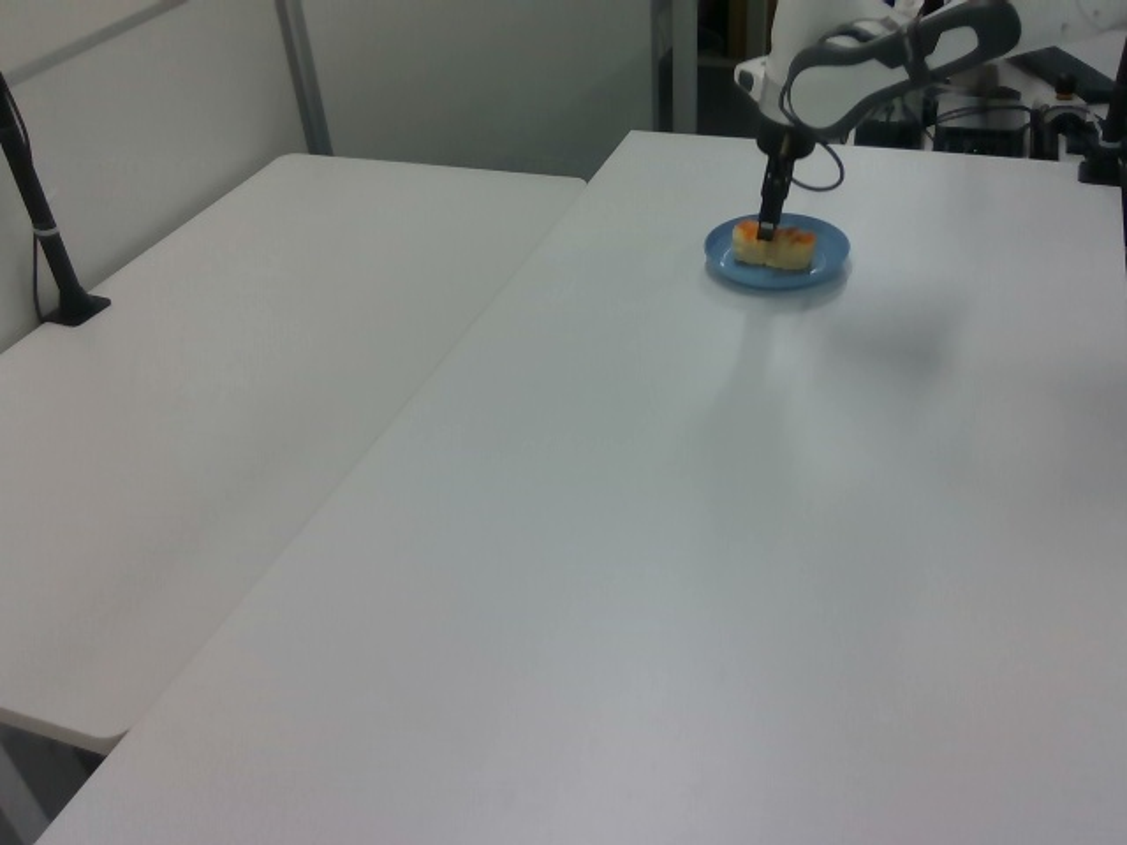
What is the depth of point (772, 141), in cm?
133.6
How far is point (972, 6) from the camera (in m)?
1.021
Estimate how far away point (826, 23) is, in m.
1.205
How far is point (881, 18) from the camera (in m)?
1.180
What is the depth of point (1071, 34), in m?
1.019
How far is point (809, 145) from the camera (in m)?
1.339
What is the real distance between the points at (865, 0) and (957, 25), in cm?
17.7
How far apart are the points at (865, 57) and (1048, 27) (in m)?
0.172
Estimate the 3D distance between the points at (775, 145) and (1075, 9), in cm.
40.4
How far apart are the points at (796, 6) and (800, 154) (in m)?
0.195
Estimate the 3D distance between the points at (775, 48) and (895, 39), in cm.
20.2
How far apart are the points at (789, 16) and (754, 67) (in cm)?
11.8
